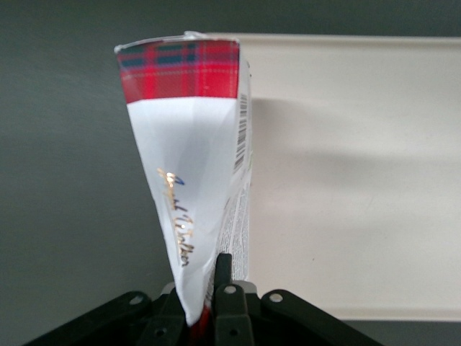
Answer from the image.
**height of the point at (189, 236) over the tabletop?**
6.8 inches.

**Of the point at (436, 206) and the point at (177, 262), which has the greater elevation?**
The point at (177, 262).

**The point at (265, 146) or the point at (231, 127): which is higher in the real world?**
The point at (231, 127).

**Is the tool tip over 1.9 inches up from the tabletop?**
Yes.

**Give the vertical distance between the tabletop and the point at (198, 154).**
6.7 inches.

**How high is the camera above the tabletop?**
10.4 inches.

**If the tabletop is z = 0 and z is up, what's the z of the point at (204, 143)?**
6.7 inches.

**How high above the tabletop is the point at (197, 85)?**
6.6 inches.

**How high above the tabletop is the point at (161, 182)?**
6.7 inches.

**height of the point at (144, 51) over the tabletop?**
6.6 inches.

